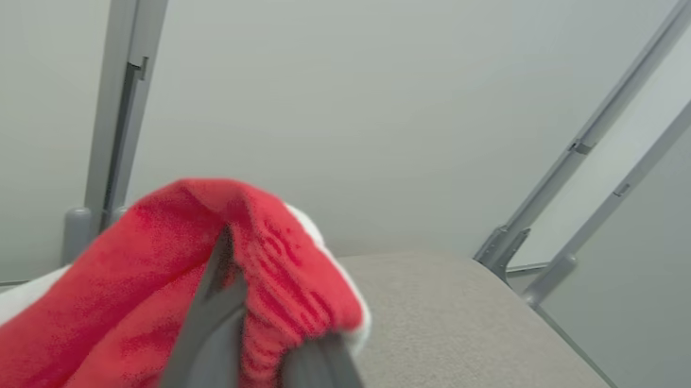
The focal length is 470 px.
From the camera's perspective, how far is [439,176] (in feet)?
3.463

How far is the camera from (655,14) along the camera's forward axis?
1045 millimetres

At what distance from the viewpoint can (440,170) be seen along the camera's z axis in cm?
104.2

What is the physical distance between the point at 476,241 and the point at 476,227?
0.067 m

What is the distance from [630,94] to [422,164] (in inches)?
20.14

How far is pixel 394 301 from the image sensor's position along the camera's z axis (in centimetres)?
58.6

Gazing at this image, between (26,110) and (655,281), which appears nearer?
(26,110)

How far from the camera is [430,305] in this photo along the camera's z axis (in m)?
0.612

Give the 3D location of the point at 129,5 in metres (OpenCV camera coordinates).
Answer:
(-0.259, -0.230, 0.533)

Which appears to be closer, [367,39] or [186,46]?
[186,46]

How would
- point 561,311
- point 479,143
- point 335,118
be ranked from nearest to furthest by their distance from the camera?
point 335,118 < point 479,143 < point 561,311

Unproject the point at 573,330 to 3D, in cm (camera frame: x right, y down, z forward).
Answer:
(57.8, 35.4, 128.0)

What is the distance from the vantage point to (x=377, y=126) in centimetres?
86.9

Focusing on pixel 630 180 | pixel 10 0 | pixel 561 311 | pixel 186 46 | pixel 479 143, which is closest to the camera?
pixel 10 0

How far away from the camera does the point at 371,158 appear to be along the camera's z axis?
0.916 metres

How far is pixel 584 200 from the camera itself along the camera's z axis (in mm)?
1260

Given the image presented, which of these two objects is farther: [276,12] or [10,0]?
[276,12]

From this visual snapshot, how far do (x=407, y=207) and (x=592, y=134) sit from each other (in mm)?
470

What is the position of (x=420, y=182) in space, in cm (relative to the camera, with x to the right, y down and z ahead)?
(15.7, -2.2, 103.7)

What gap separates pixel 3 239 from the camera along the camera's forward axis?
0.624 m

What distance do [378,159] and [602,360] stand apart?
0.793 m

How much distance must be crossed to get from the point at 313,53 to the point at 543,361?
0.519 m

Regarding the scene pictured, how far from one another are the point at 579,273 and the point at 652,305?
17.4 cm
